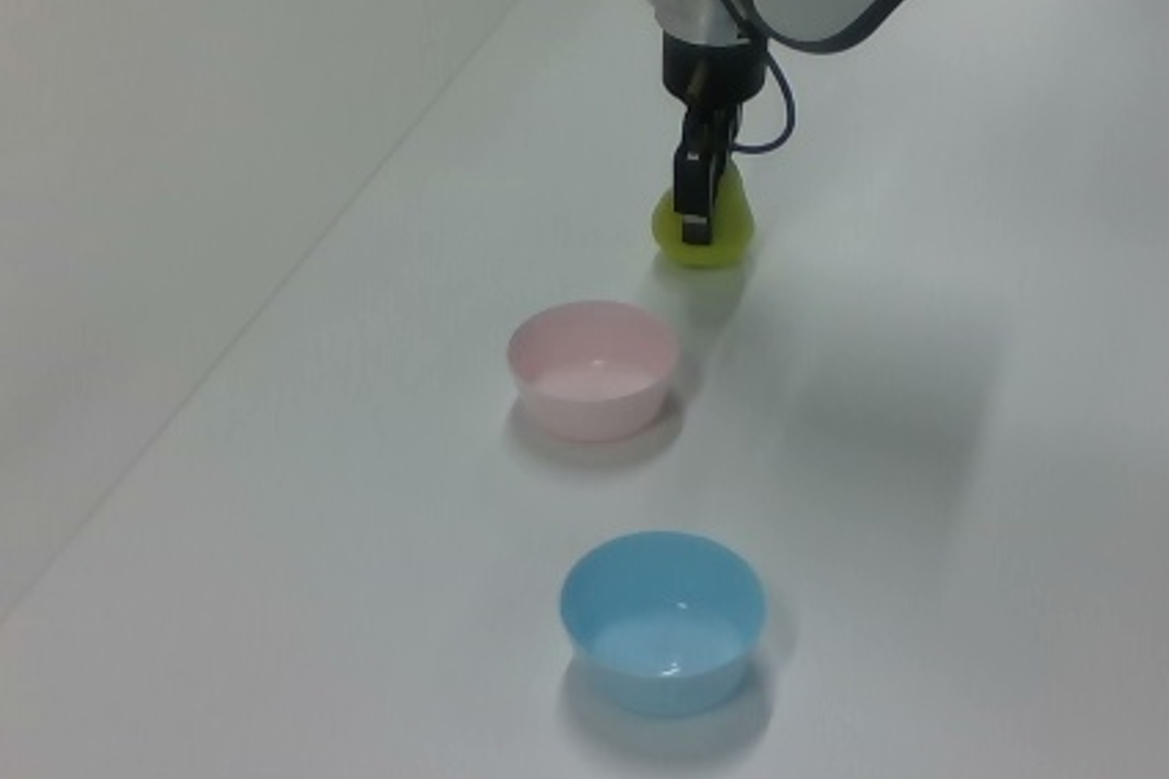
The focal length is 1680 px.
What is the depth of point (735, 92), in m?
1.162
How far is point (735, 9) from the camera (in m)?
1.109
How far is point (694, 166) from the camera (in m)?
1.168
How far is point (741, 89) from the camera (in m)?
1.162
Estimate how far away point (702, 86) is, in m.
1.159
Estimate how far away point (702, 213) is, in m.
1.201
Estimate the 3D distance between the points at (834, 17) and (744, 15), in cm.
14.0
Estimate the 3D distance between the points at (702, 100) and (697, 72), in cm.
2.2
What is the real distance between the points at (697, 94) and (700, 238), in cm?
12.1
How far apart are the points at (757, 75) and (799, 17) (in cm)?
17.9
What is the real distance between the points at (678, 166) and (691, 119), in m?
0.036
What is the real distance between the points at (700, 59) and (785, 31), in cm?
15.3
